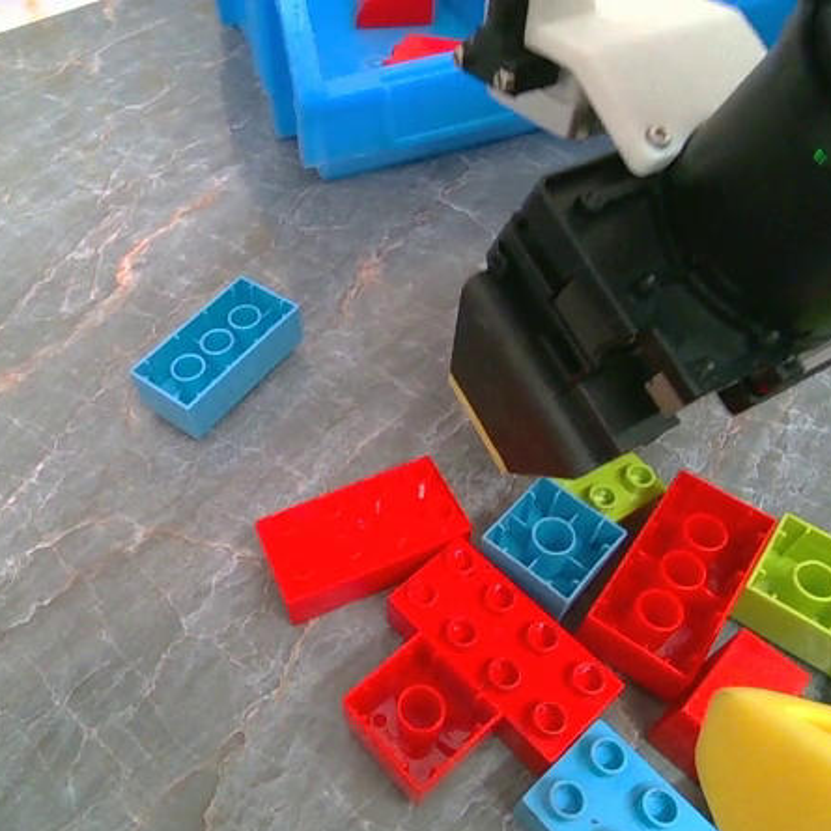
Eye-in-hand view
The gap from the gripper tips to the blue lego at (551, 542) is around 15.5 cm.
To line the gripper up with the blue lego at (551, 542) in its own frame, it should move 6.8 cm right and 5.5 cm down.
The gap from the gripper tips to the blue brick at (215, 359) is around 20.2 cm.
